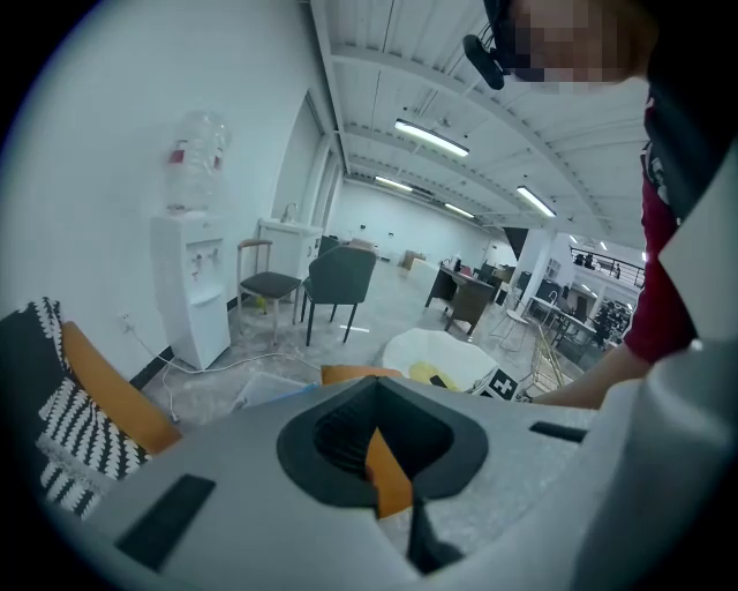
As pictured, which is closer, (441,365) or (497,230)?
(441,365)

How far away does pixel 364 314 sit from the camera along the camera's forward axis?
79.93 inches

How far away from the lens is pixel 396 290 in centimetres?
331.2

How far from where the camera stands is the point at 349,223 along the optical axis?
15.944ft

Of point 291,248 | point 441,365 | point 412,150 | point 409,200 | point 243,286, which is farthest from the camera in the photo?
point 409,200

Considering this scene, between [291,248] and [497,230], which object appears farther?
[497,230]

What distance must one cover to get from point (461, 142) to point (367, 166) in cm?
266.2

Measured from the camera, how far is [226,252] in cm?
110.0

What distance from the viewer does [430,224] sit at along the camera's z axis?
190.75 inches

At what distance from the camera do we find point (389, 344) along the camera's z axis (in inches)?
44.99

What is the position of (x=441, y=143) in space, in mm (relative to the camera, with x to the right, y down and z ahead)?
(1018, -2205, 2027)

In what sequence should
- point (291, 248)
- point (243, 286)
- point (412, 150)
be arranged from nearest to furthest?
point (243, 286), point (291, 248), point (412, 150)

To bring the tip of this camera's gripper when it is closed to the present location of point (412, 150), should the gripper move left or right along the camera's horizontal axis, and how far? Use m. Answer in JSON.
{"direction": "right", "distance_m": 0.770}

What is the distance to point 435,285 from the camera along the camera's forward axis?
2732 millimetres

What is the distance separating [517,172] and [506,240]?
126.64 inches

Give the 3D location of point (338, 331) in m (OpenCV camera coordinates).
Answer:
(-0.313, 0.370, 1.558)

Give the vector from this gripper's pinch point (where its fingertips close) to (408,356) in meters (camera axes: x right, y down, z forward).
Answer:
(0.234, 0.378, 1.001)

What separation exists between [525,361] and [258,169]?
3.904 m

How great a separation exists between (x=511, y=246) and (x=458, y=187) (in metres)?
2.686

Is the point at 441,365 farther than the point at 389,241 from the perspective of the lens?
No

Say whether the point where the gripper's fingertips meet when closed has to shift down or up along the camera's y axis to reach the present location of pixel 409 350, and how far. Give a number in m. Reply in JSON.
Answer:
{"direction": "down", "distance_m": 0.351}

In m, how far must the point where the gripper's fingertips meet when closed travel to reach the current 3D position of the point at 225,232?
1.052

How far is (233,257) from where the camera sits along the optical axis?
1.209 metres

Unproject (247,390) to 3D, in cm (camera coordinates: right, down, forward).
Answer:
(-46.8, 37.1, 51.6)

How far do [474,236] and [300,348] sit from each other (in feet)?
18.627

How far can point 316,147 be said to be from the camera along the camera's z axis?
2.578 meters

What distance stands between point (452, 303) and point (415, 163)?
3.339 m
